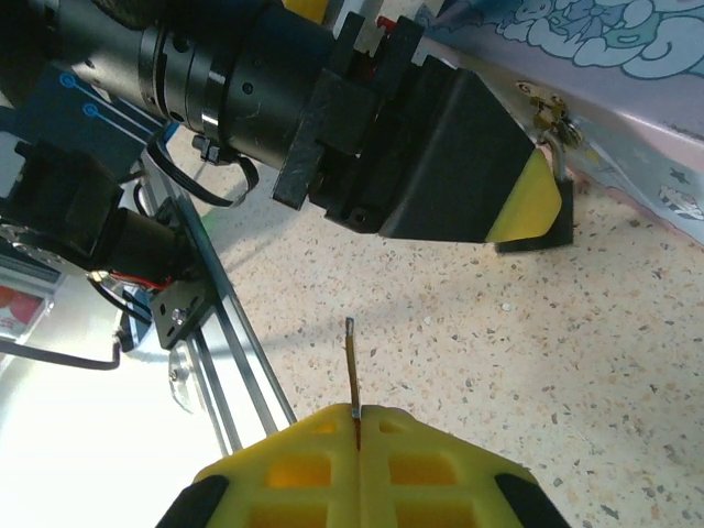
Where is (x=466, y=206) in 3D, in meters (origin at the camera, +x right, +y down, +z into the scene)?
(0.039, -0.021, 0.147)

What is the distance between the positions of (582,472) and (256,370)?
0.20 meters

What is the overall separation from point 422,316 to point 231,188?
26.8 cm

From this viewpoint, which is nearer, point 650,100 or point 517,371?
point 650,100

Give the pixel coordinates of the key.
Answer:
[350,369]

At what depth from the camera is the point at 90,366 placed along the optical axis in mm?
353

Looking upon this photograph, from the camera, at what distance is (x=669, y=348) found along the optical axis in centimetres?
15.4

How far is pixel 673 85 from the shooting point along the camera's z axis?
0.373 ft

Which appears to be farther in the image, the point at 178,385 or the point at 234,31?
the point at 178,385

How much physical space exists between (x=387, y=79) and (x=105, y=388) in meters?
0.44

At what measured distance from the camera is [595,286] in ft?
0.58

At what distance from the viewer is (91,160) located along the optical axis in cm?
34.8

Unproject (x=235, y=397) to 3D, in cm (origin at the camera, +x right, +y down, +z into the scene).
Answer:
(-8.1, 8.9, 29.5)

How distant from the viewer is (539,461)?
16.6cm

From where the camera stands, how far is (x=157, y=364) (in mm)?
381

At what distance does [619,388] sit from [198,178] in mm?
445

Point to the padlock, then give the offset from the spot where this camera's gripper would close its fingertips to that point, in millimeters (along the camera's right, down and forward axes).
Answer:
[556, 235], offset (85, -48, 90)

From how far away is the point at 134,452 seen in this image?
13.90 inches

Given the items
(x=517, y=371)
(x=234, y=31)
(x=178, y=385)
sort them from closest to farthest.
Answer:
(x=234, y=31)
(x=517, y=371)
(x=178, y=385)
